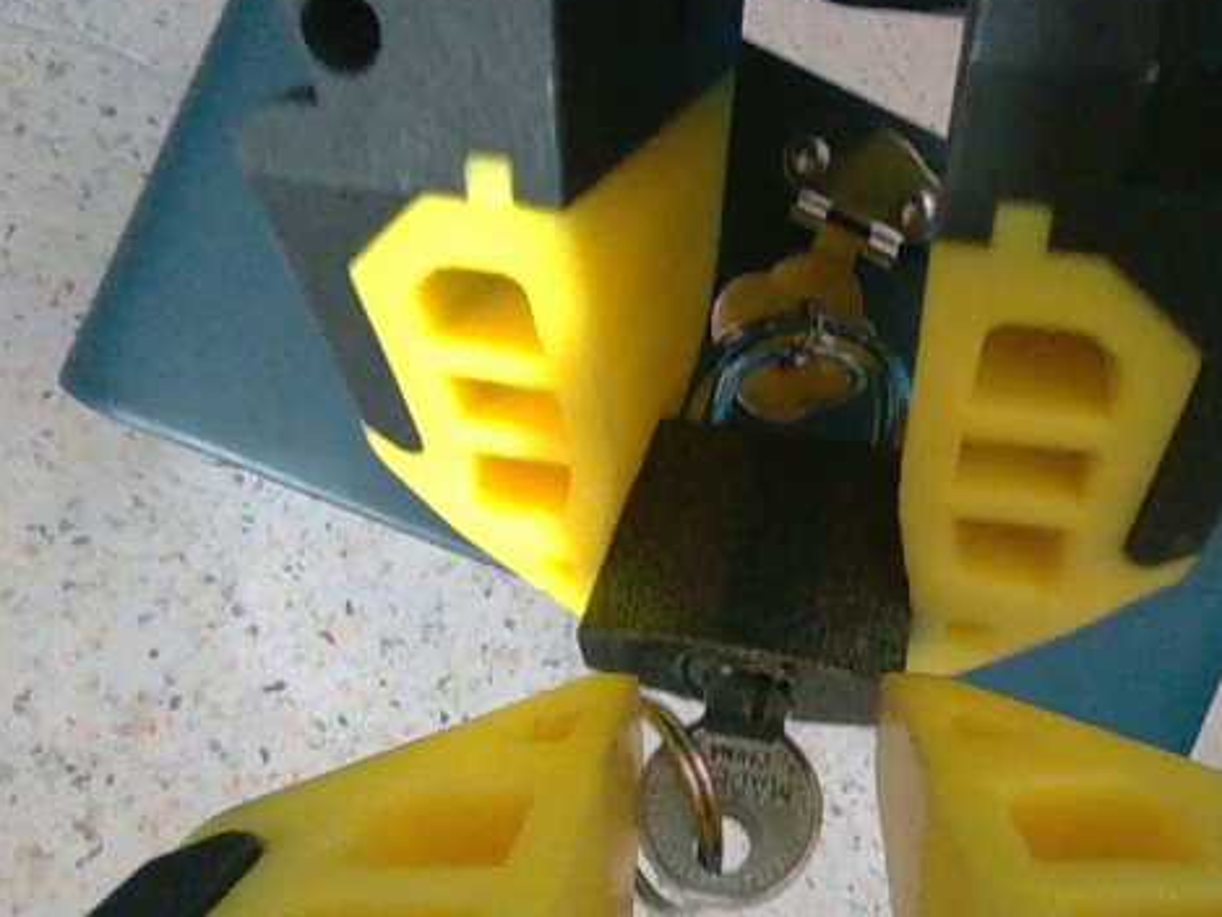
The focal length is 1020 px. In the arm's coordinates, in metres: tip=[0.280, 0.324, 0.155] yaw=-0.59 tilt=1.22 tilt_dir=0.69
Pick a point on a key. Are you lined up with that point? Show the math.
Key: pixel (741, 806)
Where the gripper would land if lowered vertically: (761, 725)
Offset right in the image: about -0.001 m
Offset up in the image: about -0.007 m
Image right, in the arm's axes = (cos(yaw), sin(yaw)) = (cos(-0.59), sin(-0.59)) = (0.831, -0.556)
Image up, in the arm's axes = (-sin(yaw), cos(yaw)) = (0.556, 0.831)
Move = offset right * image right + offset up * image up = -0.001 * (0.831, -0.556) + (-0.007) * (0.556, 0.831) = (-0.005, -0.005) m
New position = tip + move = (0.280, 0.324) + (-0.005, -0.005) = (0.275, 0.319) m
Distance to move = sqrt((-0.005)^2 + (-0.005)^2) = 0.007 m
Lined up (within 0.02 m)? 0.007 < 0.02, so yes
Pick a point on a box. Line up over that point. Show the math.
Box: pixel (196, 308)
Where the gripper would land if lowered vertically: (761, 725)
Offset right in the image: about -0.054 m
Offset up in the image: about 0.053 m
Image right, in the arm's axes = (cos(yaw), sin(yaw)) = (cos(-0.59), sin(-0.59)) = (0.831, -0.556)
Image up, in the arm's axes = (-sin(yaw), cos(yaw)) = (0.556, 0.831)
Move = offset right * image right + offset up * image up = -0.054 * (0.831, -0.556) + 0.053 * (0.556, 0.831) = (-0.015, 0.074) m
New position = tip + move = (0.280, 0.324) + (-0.015, 0.074) = (0.265, 0.398) m
Distance to move = sqrt((-0.015)^2 + 0.074^2) = 0.076 m
Lined up already (within 0.02 m)? 0.076 >= 0.02, so no
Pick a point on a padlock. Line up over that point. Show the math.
Padlock: pixel (756, 545)
Where the gripper would land if lowered vertically: (761, 725)
Offset right in the image: about -0.006 m
Offset up in the image: about 0.014 m
Image right, in the arm's axes = (cos(yaw), sin(yaw)) = (cos(-0.59), sin(-0.59)) = (0.831, -0.556)
Image up, in the arm's axes = (-sin(yaw), cos(yaw)) = (0.556, 0.831)
Move = offset right * image right + offset up * image up = -0.006 * (0.831, -0.556) + 0.014 * (0.556, 0.831) = (0.003, 0.015) m
New position = tip + move = (0.280, 0.324) + (0.003, 0.015) = (0.283, 0.339) m
Distance to move = sqrt(0.003^2 + 0.015^2) = 0.015 m
Lined up already (within 0.02 m)? 0.015 < 0.02, so yes
